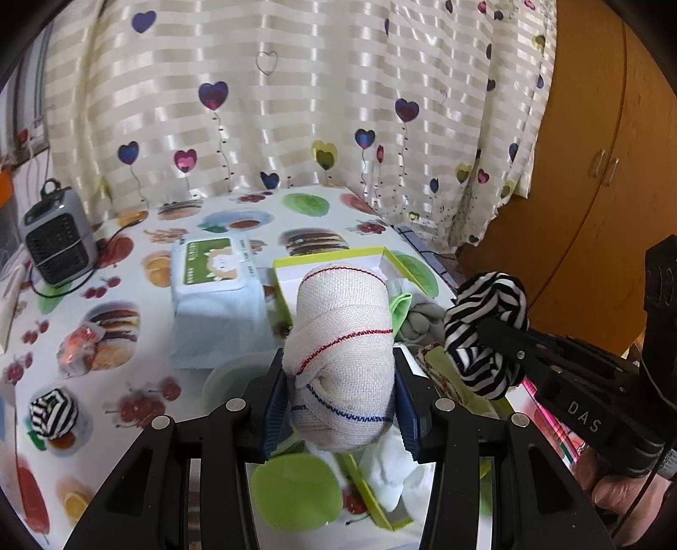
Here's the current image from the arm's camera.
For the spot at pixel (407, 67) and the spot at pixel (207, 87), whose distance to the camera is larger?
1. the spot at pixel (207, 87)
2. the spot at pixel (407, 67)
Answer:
2
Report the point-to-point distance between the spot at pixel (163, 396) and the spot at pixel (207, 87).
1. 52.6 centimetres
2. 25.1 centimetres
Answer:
1
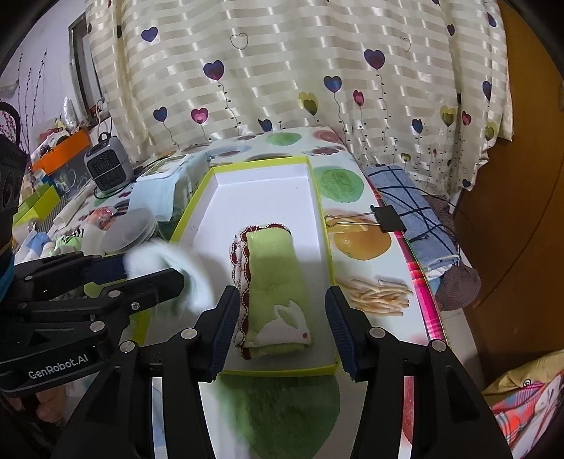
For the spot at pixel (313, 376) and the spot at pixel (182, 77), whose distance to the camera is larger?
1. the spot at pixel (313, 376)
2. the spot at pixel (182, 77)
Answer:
2
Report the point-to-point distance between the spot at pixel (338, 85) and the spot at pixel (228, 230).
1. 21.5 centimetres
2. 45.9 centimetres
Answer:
2
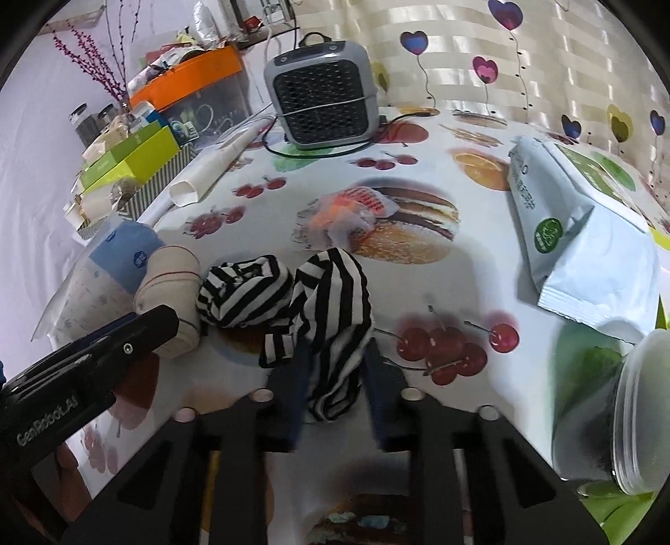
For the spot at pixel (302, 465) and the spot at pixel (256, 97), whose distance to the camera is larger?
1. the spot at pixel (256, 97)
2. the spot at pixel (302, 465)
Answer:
1
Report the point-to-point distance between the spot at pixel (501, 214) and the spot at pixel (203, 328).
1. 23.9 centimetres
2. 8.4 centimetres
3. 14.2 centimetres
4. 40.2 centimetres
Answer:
1
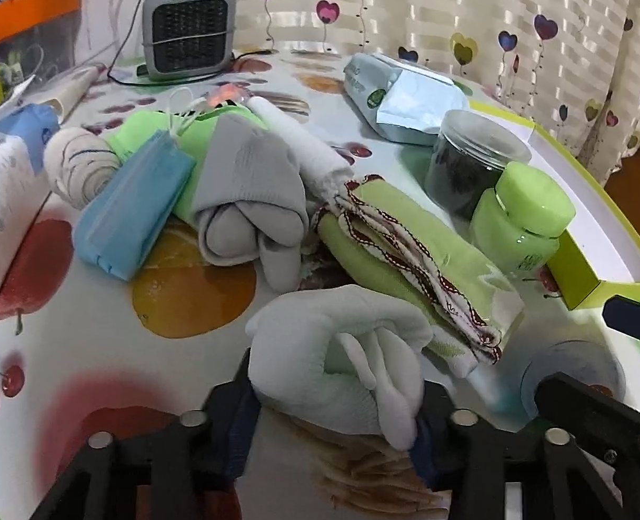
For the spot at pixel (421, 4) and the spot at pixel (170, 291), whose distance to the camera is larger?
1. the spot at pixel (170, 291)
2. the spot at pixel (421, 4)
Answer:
2
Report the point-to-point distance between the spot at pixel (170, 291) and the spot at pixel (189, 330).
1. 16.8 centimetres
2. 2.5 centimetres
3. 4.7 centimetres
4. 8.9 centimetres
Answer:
2
